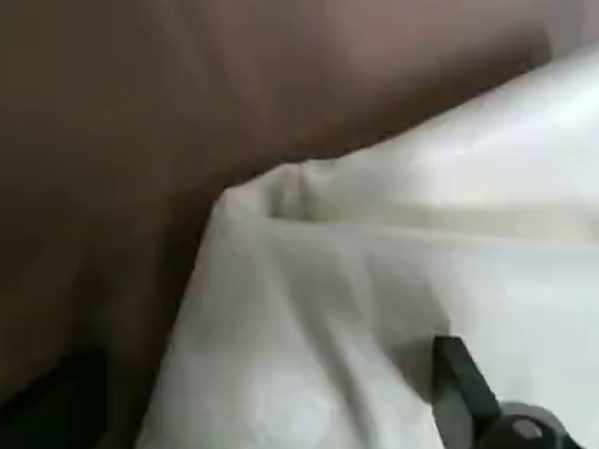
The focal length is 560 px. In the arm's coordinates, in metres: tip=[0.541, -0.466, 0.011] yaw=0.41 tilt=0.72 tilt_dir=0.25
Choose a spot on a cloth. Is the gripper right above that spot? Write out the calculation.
Cloth: at (316, 389)
Spot straight below the gripper: (271, 344)
Offset right in the picture ~ 0.000 m
Offset up in the picture ~ -0.003 m
Picture right, in the arm's axes = (cos(yaw), sin(yaw)) = (cos(0.41), sin(0.41)) = (0.917, 0.399)
Picture up, in the arm's axes = (-sin(yaw), cos(yaw)) = (-0.399, 0.917)
Move = offset right * picture right + offset up * picture up = 0.000 * (0.917, 0.399) + (-0.003) * (-0.399, 0.917) = (0.001, -0.003) m
Target = tip + move = (0.541, -0.466) + (0.001, -0.003) = (0.542, -0.469) m
Length of the move = sqrt(0.001**2 + (-0.003)**2) = 0.003 m
Lined up (within 0.02 m)? 0.003 < 0.02, so yes
